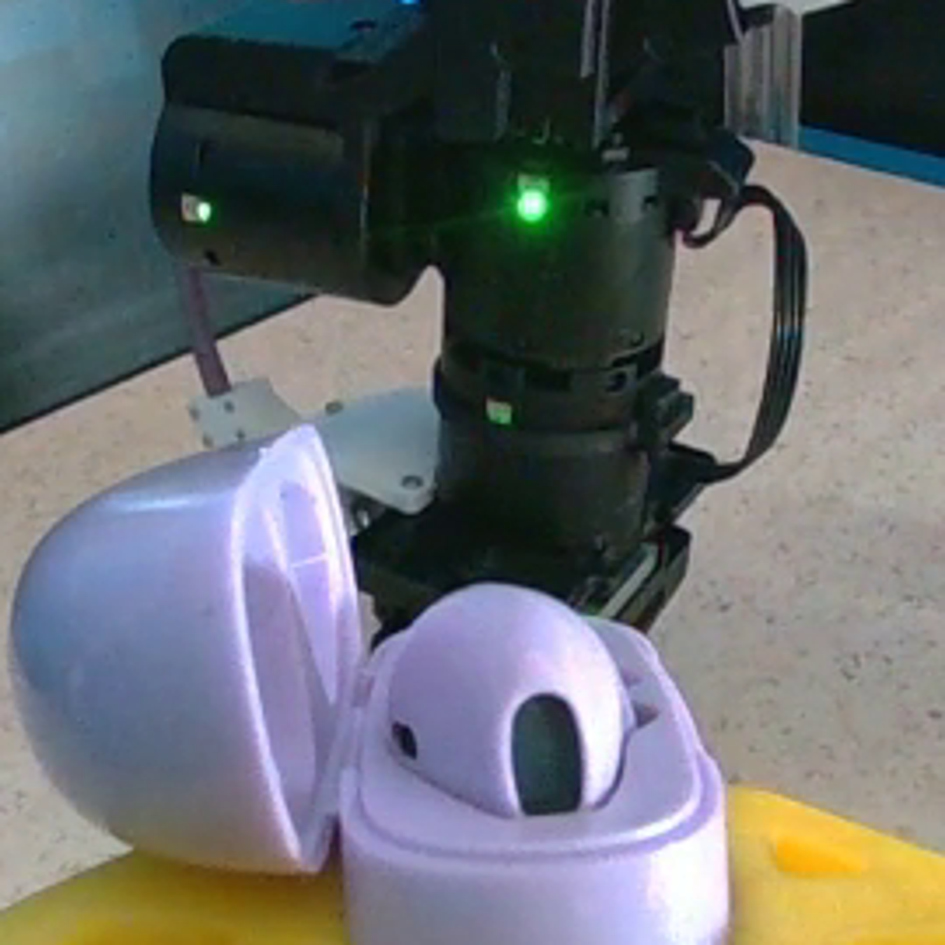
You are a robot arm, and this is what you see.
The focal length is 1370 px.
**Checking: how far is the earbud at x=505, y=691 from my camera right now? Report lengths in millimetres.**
67

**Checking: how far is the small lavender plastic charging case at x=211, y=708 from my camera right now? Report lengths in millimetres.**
63

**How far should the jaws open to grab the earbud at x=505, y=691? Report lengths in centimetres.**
1.2

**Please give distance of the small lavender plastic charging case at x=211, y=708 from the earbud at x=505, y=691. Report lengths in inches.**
0.6

